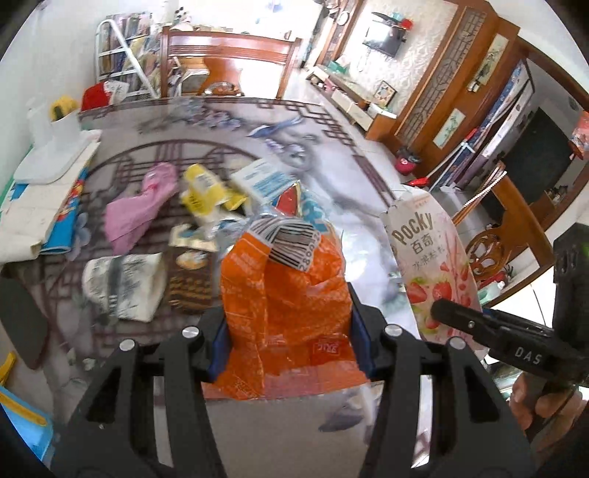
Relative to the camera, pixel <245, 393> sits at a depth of 3.0 inches.
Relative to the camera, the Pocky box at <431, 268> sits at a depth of 6.1 inches.
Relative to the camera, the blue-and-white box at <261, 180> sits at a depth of 9.7 inches.
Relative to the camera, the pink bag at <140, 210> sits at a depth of 9.0 inches.
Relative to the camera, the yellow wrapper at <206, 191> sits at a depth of 9.3 inches.
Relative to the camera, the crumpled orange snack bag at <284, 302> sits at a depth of 3.2 inches.
